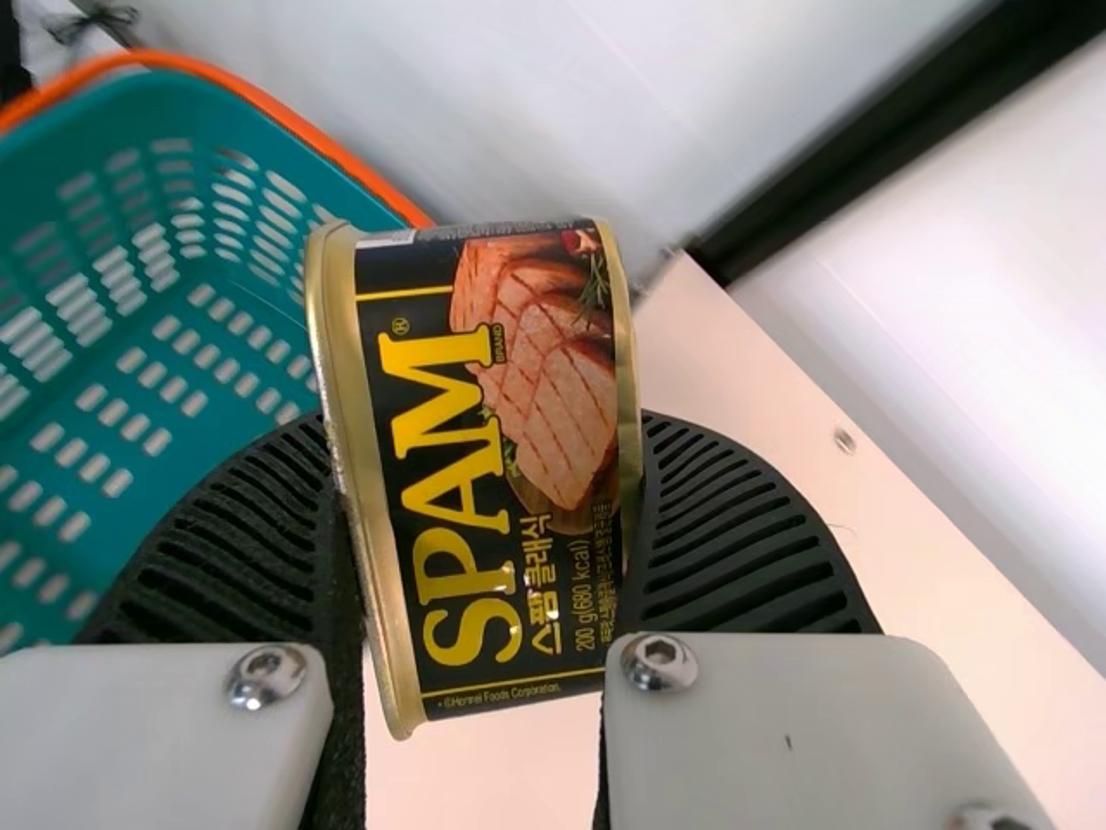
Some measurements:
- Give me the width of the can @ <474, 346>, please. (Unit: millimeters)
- I'd estimate 48 mm.
